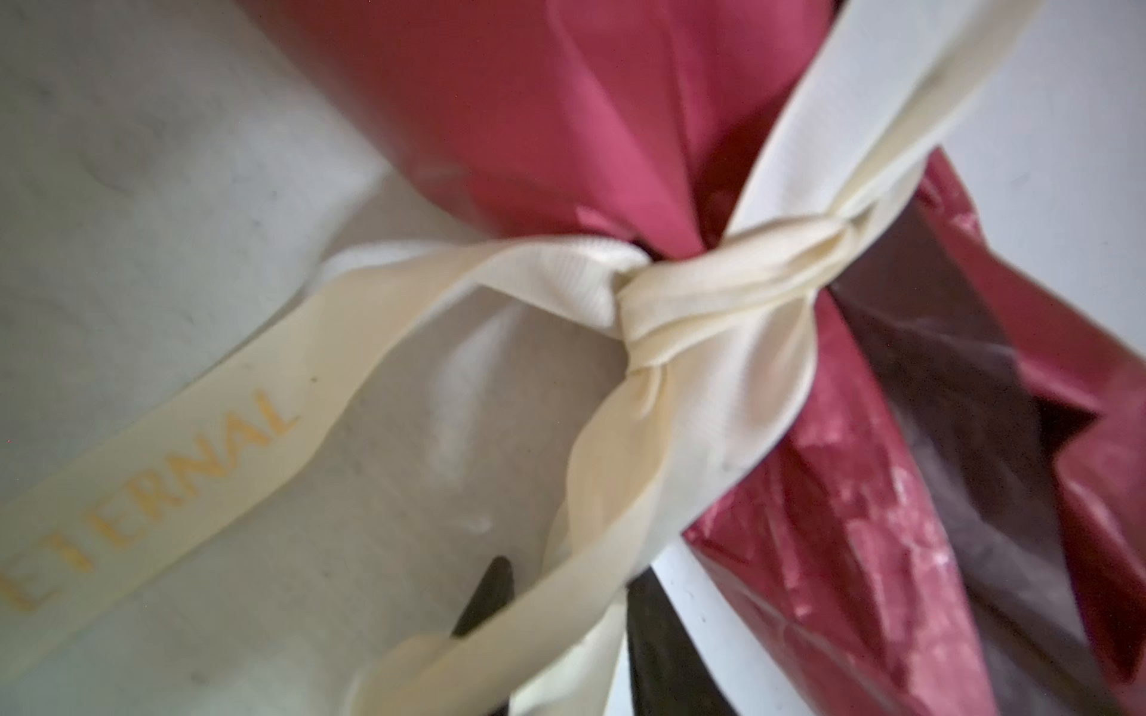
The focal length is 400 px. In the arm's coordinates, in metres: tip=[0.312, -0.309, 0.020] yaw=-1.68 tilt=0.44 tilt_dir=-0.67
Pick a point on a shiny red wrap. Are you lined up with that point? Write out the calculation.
Shiny red wrap: at (909, 545)
Where the gripper would land: (558, 565)
Offset right in the image ≈ 0.052 m
Offset up in the image ≈ 0.022 m
Image right, in the arm's axes = (cos(yaw), sin(yaw)) = (cos(-1.68), sin(-1.68)) = (-0.109, -0.994)
Image up, in the arm's axes = (-sin(yaw), cos(yaw)) = (0.994, -0.109)
Move = offset right × image right + offset up × image up = 0.052 × (-0.109, -0.994) + 0.022 × (0.994, -0.109) = (0.016, -0.054) m
Target = tip + move = (0.312, -0.309) + (0.016, -0.054) = (0.328, -0.363) m
Length of the move = √(0.016² + (-0.054)²) = 0.056 m
Lined up (within 0.02 m)? 0.056 ≥ 0.02, so no
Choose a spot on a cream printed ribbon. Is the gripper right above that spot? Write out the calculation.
Cream printed ribbon: at (710, 319)
Where the gripper would land: (558, 565)
Offset right in the image ≈ 0.017 m
Offset up in the image ≈ 0.058 m
Image right, in the arm's axes = (cos(yaw), sin(yaw)) = (cos(-1.68), sin(-1.68)) = (-0.109, -0.994)
Image up, in the arm's axes = (-sin(yaw), cos(yaw)) = (0.994, -0.109)
Move = offset right × image right + offset up × image up = 0.017 × (-0.109, -0.994) + 0.058 × (0.994, -0.109) = (0.056, -0.023) m
Target = tip + move = (0.312, -0.309) + (0.056, -0.023) = (0.368, -0.332) m
Length of the move = √(0.056² + (-0.023)²) = 0.061 m
Lined up (within 0.02 m)? 0.061 ≥ 0.02, so no
